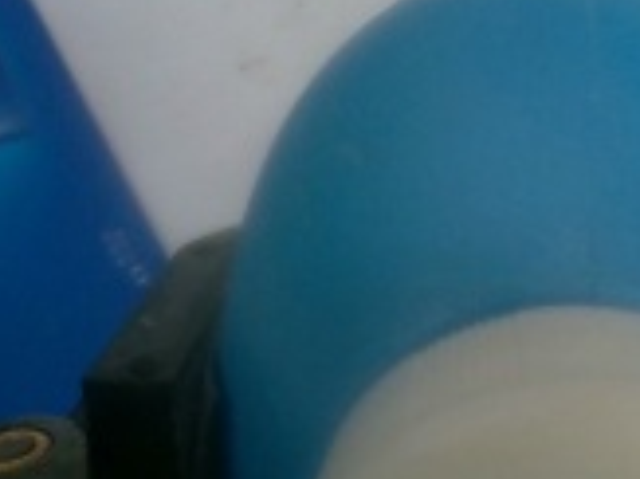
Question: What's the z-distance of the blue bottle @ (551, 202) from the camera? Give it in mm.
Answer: That's 71 mm.

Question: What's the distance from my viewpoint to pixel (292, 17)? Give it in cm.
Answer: Approximately 30.9 cm.

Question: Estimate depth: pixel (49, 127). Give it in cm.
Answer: 29.9 cm, roughly.

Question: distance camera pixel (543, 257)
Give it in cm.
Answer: 7.0 cm or so.

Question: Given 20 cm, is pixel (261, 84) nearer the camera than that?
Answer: no

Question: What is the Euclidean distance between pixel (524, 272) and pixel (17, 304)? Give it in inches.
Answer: Best guess: 8.2 in.

